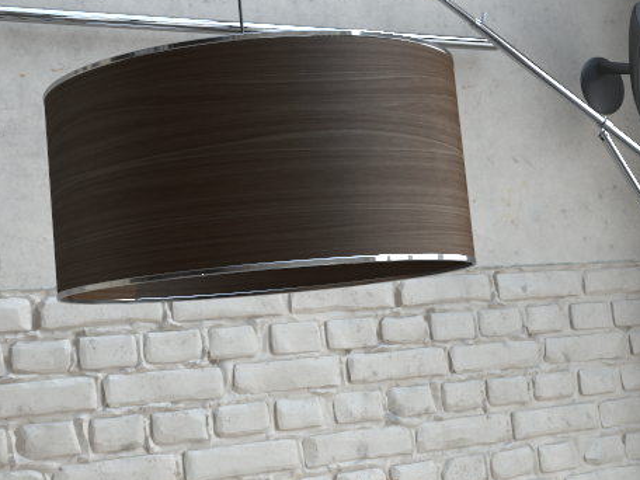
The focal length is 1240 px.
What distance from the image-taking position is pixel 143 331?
2355 millimetres

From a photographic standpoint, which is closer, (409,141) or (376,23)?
(409,141)

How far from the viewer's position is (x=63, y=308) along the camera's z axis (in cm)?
226

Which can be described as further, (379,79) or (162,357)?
(162,357)

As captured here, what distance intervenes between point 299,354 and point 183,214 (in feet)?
3.82

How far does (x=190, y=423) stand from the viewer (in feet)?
7.79

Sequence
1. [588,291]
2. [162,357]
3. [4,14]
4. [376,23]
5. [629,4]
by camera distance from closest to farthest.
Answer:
[4,14]
[162,357]
[376,23]
[588,291]
[629,4]

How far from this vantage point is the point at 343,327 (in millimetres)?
2600

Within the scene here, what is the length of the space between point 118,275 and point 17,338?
838mm

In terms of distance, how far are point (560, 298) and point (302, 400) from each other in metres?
0.75

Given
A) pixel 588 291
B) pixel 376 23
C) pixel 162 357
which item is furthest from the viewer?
pixel 588 291

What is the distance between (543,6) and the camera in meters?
3.04

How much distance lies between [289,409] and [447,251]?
1.07 m

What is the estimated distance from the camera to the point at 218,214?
1400 millimetres

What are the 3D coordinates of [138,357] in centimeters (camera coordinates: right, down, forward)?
(-34, 22, 233)

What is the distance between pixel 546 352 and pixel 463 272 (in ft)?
0.92

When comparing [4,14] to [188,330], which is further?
[188,330]

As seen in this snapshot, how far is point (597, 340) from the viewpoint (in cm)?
299

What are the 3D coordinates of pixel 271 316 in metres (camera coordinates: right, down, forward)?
(-0.10, 0.15, 2.52)

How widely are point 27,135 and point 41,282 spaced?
28cm

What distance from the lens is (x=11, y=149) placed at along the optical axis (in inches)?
88.3

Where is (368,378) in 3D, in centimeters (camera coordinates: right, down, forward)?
(10, 29, 262)

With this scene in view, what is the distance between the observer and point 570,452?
2895mm
